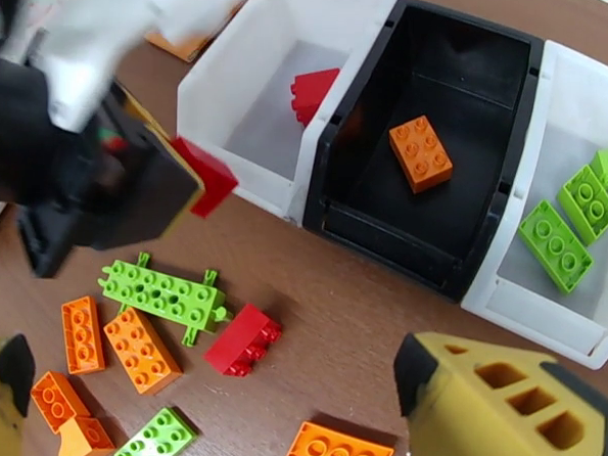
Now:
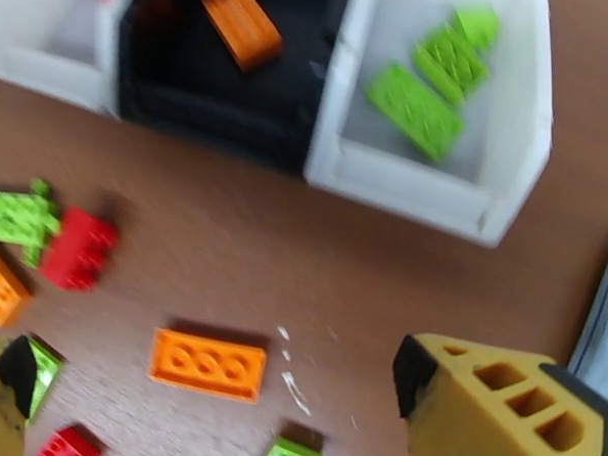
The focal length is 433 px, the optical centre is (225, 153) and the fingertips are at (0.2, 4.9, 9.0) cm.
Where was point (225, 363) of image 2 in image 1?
out of view
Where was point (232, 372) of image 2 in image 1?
out of view
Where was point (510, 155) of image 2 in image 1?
out of view
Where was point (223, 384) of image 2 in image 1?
out of view
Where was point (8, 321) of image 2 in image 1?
[151, 390]
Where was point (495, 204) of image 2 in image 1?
[605, 338]
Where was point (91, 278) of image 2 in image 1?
[249, 367]
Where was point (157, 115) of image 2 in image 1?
[340, 231]
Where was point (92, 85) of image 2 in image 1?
[281, 194]
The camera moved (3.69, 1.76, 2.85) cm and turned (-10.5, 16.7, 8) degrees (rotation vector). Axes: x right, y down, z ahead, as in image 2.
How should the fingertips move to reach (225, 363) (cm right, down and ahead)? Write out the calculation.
Same point in image 1: out of view, so can't triangulate
Depth ~ 22.4 cm
Right of the camera ~ 0.0 cm
Down from the camera ~ 12.0 cm
Offset = (right, down, depth) - fingertips = (0.0, 12.0, 22.4) - (0.2, 4.9, 9.0) = (-0.2, 7.1, 13.4) cm
Between the fingers? no
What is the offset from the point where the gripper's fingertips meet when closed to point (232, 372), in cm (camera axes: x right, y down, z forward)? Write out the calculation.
Same point in image 1: out of view, so can't triangulate
Depth ~ 22.2 cm
Right of the camera ~ 0.4 cm
Down from the camera ~ 12.5 cm
Offset = (right, down, depth) - fingertips = (0.4, 12.5, 22.2) - (0.2, 4.9, 9.0) = (0.2, 7.6, 13.2) cm
Between the fingers? no
